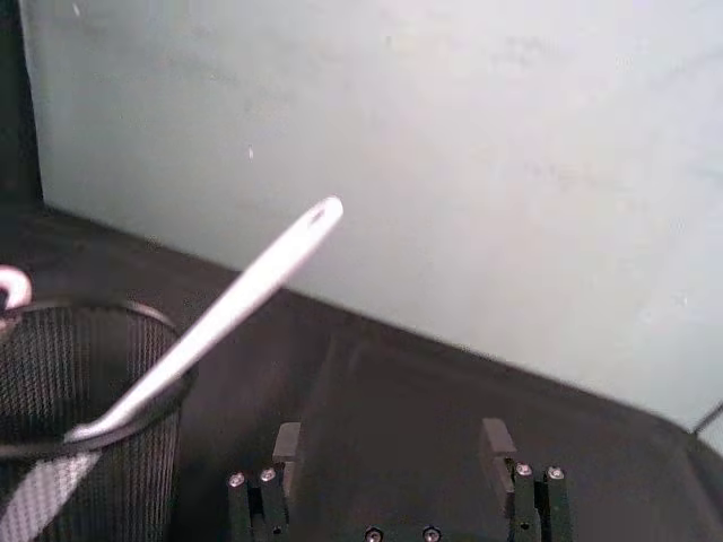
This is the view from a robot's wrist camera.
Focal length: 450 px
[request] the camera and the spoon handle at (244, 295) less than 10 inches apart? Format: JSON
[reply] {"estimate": true}
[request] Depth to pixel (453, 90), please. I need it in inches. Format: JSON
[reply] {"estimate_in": 24.8}
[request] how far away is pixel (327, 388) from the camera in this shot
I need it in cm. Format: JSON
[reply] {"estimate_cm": 35.2}
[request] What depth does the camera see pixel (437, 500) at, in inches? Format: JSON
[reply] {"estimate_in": 11.9}
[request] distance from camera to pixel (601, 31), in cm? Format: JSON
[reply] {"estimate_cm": 56.3}
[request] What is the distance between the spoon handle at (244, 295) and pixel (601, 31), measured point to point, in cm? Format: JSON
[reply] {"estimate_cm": 61.1}
